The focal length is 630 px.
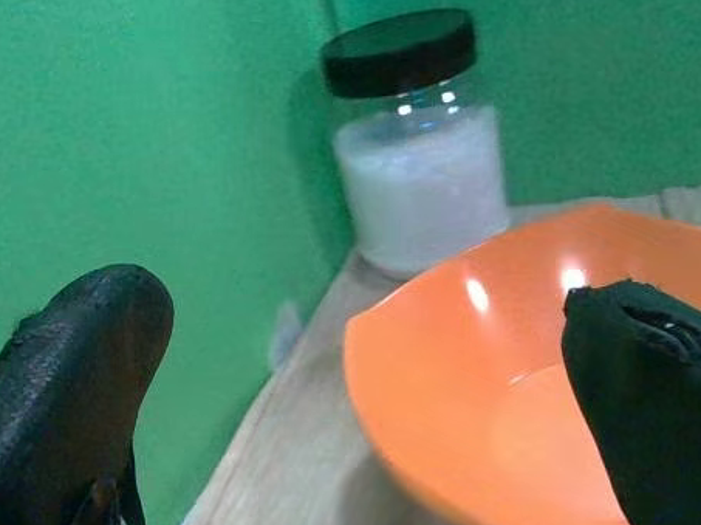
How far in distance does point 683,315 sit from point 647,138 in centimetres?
39.7

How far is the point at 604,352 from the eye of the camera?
0.286 feet

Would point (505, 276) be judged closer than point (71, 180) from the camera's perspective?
No

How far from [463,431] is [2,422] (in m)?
0.233

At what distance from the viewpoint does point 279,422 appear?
1.094 ft

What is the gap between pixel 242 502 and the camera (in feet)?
0.975

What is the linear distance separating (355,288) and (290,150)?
10.1 centimetres

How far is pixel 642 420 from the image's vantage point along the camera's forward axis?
80 mm

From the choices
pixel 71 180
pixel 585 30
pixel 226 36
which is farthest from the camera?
pixel 585 30

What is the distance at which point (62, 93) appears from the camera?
0.242 meters

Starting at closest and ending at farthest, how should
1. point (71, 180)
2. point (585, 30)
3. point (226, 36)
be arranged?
point (71, 180) → point (226, 36) → point (585, 30)

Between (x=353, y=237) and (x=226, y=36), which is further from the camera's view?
(x=353, y=237)

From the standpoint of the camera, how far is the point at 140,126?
0.923ft

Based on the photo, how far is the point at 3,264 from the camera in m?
0.217

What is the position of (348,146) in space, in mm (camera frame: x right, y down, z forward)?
(-1, -72, 390)

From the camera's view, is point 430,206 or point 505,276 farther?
point 430,206

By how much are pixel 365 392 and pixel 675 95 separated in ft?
0.986

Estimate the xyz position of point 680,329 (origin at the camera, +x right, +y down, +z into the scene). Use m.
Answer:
(0.038, 0.008, 0.076)

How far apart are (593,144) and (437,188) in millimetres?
131

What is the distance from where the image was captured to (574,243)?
1.052ft

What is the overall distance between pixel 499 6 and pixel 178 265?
0.269m

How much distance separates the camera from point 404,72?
351 mm

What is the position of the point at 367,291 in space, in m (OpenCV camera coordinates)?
(0.011, 0.019, 0.418)
